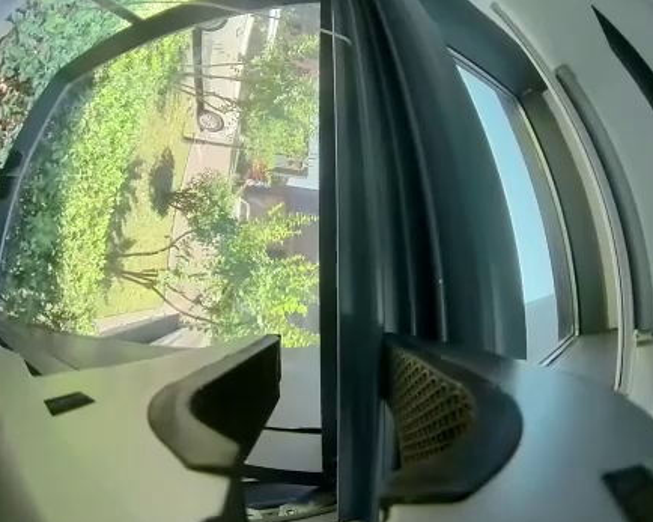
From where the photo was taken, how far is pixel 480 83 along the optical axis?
46.2 cm

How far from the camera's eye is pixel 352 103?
10.6 cm

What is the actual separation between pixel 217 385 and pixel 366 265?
7.4cm

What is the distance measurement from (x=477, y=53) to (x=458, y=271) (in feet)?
2.247

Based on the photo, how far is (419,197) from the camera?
10.3 centimetres

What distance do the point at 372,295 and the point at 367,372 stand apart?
3.5cm

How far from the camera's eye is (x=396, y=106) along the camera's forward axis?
0.345 ft

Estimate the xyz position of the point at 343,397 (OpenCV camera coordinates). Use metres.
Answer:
(0.008, 0.063, 0.100)

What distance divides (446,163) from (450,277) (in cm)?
5.8

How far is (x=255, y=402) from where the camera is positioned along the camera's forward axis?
84mm

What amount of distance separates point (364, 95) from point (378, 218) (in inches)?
2.77

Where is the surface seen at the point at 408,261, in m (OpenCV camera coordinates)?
(0.038, 0.001, 0.104)

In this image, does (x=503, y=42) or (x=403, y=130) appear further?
(x=503, y=42)

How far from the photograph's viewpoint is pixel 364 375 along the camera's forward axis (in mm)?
100

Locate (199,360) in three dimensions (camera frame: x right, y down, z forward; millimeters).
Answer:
(-40, 33, 67)

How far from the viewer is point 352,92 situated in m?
0.105

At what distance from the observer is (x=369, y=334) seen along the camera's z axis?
3.99 inches

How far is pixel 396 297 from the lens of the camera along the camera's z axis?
104 millimetres
